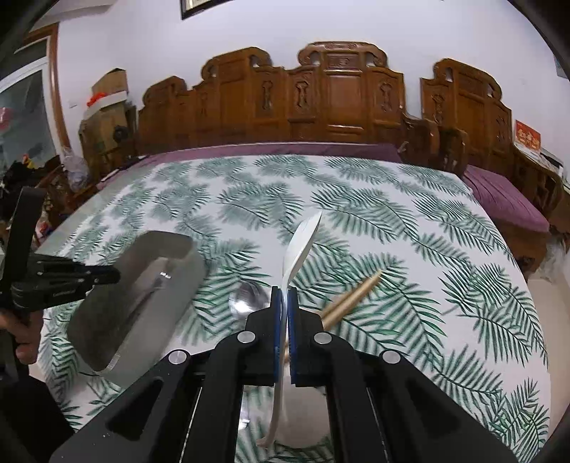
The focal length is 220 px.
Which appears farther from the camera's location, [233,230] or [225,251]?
[233,230]

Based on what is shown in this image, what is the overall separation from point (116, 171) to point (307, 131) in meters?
1.478

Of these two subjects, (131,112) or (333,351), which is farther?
(131,112)

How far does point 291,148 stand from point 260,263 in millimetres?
937

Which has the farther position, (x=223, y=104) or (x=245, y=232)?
(x=223, y=104)

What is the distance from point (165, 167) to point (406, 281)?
87.4 cm

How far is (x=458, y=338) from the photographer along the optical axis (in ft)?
0.560

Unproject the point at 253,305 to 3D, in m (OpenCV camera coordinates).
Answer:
(-0.032, 0.069, 0.226)

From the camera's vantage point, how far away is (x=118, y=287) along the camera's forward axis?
25.0cm

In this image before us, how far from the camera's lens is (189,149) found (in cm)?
141.1

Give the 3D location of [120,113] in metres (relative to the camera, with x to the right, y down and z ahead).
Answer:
(-1.517, -1.183, 1.348)

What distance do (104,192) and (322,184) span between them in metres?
0.877

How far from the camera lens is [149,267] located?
1.001ft

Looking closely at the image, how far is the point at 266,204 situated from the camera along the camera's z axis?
1.370 feet

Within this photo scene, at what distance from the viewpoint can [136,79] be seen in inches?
50.84

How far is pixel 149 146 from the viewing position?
156.6 centimetres

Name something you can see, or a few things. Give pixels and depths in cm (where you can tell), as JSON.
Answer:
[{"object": "tray", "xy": [142, 285], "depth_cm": 27.5}, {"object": "purple seat cushion", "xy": [506, 199]}, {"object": "steel spoon", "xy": [248, 297], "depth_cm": 23.3}, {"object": "white ceramic spoon", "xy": [300, 245], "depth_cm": 13.9}]

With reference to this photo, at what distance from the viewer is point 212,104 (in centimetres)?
125.4
